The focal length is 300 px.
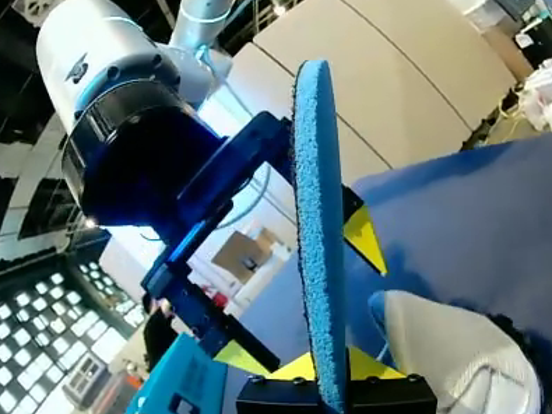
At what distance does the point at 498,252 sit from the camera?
203 mm

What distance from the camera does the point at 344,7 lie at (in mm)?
1966

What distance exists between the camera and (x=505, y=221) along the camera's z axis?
0.720 ft

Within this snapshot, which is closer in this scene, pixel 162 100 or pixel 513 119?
pixel 162 100

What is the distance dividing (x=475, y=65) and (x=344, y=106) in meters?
1.341

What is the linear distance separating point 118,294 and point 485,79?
6.971m

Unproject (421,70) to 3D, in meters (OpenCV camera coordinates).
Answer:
(1.112, -1.148, 2.013)

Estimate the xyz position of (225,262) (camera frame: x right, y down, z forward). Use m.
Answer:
(-0.310, 0.325, 1.752)

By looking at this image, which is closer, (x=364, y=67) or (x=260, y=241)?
(x=260, y=241)

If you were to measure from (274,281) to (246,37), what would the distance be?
566.2 cm

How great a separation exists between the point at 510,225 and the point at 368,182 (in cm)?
62.1

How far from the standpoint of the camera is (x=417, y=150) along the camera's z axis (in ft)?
6.854

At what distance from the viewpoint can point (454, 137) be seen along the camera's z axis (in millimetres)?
2076

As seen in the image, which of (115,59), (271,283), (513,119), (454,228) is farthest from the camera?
(513,119)

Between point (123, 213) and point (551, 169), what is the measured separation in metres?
0.351

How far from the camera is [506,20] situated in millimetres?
1501

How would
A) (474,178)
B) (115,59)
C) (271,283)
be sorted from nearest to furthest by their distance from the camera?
(115,59) < (474,178) < (271,283)

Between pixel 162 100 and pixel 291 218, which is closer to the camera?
pixel 162 100

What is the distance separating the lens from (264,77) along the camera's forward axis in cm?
203.5

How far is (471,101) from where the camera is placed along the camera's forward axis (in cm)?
202.7

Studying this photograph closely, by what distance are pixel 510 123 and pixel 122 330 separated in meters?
7.080

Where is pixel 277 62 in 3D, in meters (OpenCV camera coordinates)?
(-0.033, -1.078, 2.029)

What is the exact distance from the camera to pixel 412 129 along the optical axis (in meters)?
2.074
